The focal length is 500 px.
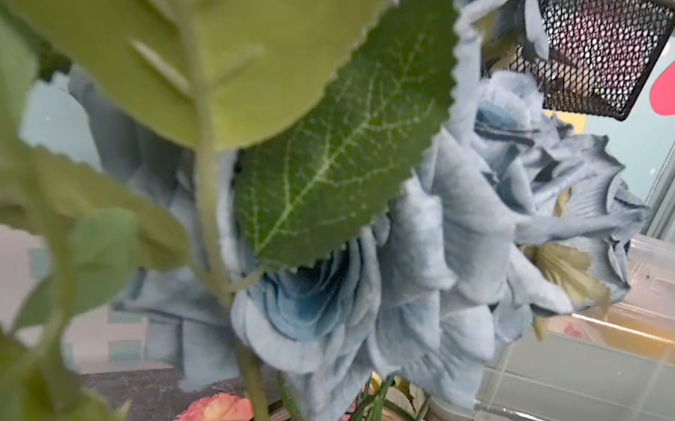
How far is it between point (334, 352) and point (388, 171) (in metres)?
0.039

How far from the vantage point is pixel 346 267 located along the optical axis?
99mm

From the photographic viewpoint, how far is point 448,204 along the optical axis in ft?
0.321

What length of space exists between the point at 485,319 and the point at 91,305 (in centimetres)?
7.7

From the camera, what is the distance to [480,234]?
96 millimetres

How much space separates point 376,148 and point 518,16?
133 millimetres

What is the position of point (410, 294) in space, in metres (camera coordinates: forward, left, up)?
(0.097, -0.015, -0.016)

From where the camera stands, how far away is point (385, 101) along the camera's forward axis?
85 mm

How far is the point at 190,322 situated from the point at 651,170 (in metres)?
0.711

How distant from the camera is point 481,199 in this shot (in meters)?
0.096

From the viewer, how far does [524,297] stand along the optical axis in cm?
11.4

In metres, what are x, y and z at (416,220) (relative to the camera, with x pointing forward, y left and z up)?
(0.092, -0.015, -0.002)

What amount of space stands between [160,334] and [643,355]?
357 mm

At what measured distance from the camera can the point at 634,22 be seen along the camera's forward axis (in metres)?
0.338

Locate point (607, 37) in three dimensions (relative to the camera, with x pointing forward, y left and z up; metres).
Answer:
(0.348, -0.197, 0.116)

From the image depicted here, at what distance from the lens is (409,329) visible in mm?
102

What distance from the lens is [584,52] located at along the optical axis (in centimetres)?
36.0
